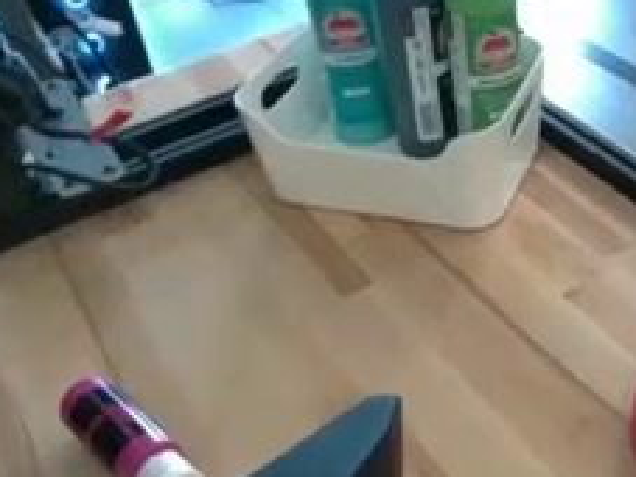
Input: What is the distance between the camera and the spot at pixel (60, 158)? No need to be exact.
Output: The spot at pixel (60, 158) sits about 29 inches away.
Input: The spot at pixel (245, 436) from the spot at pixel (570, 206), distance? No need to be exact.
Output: They're about 11 inches apart.
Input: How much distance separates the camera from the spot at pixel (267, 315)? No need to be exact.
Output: Looks like 23 inches.
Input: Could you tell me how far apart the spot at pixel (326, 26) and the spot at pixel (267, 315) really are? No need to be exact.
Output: Around 8 inches.
